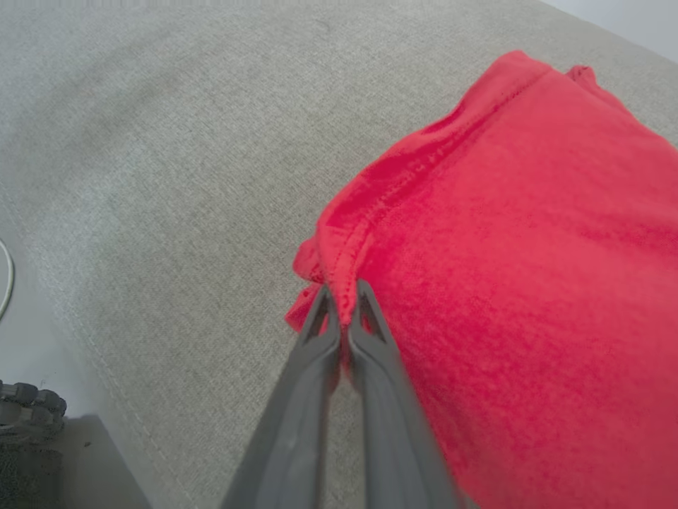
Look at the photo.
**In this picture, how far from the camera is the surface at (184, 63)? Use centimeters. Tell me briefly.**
From where the picture was taken, the surface at (184, 63) is about 23.8 centimeters away.

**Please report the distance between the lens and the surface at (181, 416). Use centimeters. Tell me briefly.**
The distance between the lens and the surface at (181, 416) is 13.7 centimeters.

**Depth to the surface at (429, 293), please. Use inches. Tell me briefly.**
The depth of the surface at (429, 293) is 4.9 inches.

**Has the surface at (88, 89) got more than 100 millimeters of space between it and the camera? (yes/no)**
Yes

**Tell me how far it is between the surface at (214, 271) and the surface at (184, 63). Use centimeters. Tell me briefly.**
The Euclidean distance from the surface at (214, 271) to the surface at (184, 63) measures 16.0 centimeters.

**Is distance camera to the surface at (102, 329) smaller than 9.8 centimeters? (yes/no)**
No

